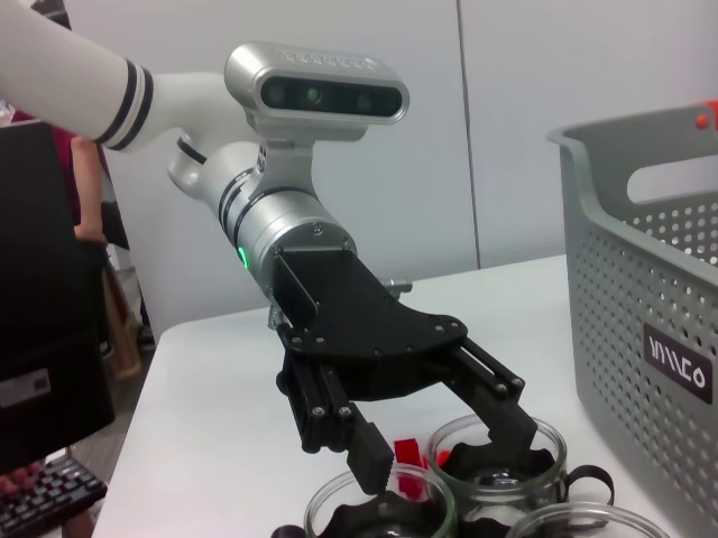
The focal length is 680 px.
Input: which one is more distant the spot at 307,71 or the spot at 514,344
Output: the spot at 514,344
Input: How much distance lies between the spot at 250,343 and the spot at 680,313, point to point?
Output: 44.3 centimetres
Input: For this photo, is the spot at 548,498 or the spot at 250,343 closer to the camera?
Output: the spot at 548,498
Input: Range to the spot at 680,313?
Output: 30.9 centimetres
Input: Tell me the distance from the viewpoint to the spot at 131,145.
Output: 44.7 centimetres
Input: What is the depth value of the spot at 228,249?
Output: 76.6 centimetres
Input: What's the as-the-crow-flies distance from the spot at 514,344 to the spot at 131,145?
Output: 34.5 centimetres
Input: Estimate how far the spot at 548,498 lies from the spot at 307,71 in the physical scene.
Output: 24.4 centimetres
